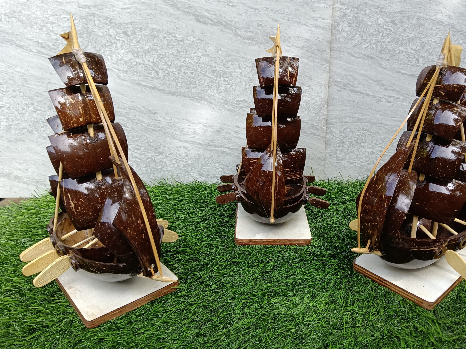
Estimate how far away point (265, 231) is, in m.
0.68
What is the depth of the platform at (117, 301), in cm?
52.8
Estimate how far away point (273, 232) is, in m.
0.68
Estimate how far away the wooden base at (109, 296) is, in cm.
52.8
